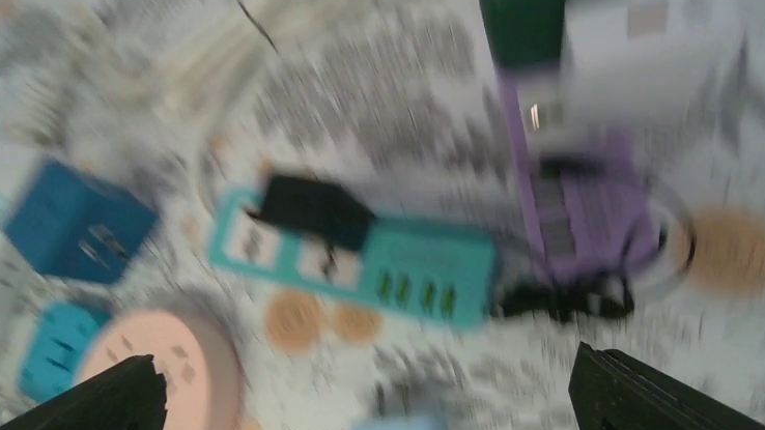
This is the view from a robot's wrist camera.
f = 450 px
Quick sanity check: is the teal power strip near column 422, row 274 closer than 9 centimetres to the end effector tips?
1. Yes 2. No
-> 2. No
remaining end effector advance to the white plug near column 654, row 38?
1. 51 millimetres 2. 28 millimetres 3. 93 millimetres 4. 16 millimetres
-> 3. 93 millimetres
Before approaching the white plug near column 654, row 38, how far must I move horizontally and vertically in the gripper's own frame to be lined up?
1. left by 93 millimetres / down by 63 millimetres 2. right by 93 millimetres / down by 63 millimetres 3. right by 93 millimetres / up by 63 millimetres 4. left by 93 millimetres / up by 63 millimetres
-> 3. right by 93 millimetres / up by 63 millimetres
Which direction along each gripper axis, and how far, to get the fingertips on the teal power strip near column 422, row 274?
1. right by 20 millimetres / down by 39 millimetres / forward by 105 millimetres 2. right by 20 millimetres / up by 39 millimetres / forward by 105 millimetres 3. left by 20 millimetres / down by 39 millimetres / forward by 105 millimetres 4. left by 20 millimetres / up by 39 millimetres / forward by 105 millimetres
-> 1. right by 20 millimetres / down by 39 millimetres / forward by 105 millimetres
